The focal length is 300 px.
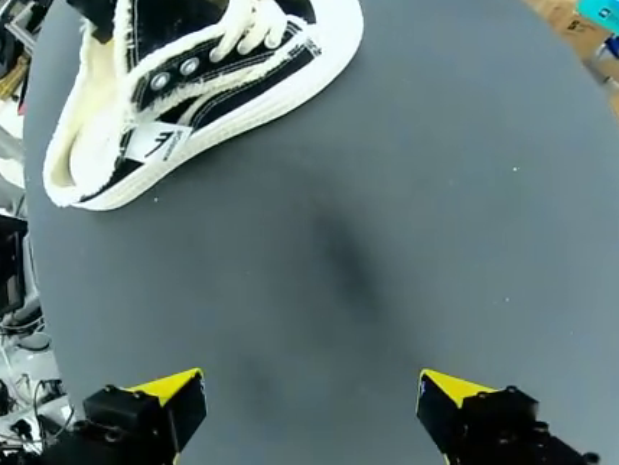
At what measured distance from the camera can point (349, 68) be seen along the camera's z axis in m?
0.225

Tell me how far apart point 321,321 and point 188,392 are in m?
0.117

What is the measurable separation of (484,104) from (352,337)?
0.735ft

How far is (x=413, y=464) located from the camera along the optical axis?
16.8 centimetres

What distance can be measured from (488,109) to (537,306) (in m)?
0.172

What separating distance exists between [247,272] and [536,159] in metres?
0.261

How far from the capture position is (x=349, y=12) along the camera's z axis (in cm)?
18.0

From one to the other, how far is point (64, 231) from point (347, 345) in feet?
0.846

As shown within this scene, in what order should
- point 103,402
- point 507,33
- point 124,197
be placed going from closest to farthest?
point 103,402 < point 124,197 < point 507,33

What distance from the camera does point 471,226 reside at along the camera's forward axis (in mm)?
200

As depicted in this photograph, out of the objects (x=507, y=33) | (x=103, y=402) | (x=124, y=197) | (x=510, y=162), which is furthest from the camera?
(x=507, y=33)

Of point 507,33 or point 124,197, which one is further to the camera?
point 507,33

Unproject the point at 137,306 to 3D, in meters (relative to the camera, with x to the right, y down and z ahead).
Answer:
(-0.127, 0.053, 0.194)

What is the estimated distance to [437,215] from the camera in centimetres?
20.1

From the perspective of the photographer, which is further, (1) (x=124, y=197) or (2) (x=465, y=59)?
(2) (x=465, y=59)

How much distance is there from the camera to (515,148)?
8.33 inches

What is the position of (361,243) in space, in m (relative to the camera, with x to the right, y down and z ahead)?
(0.034, 0.007, 0.199)

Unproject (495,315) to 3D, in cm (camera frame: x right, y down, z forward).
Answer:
(13.8, 5.8, 18.8)

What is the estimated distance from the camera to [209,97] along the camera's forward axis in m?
0.166

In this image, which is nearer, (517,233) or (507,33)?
(517,233)

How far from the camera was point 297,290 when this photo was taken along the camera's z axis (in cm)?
19.4

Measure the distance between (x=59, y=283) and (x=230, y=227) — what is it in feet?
0.567

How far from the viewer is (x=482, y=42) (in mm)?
235
